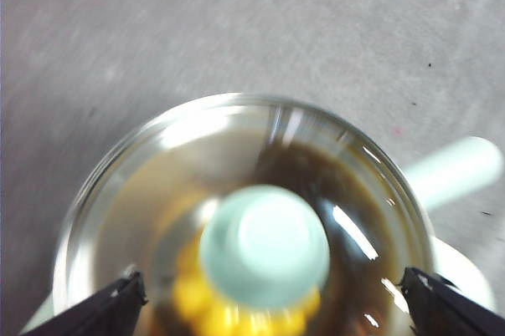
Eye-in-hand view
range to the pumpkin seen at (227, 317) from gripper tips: 4.5 cm.
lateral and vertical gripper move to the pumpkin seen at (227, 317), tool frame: 2.0 cm left, 3.3 cm down.
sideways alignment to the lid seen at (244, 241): 1.1 cm left.
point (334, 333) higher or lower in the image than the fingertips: Lower.
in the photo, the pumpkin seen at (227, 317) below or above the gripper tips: Below.
